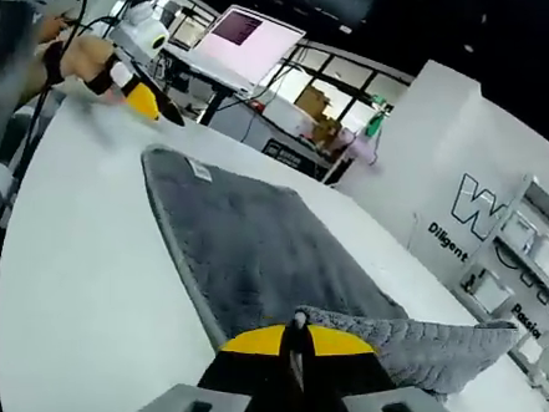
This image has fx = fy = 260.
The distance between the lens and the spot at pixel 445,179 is 2.29 m.
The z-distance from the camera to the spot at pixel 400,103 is 2.55 m.
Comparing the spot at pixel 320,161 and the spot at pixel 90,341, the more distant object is the spot at pixel 320,161.
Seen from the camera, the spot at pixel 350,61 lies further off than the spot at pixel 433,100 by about 1.58 m.
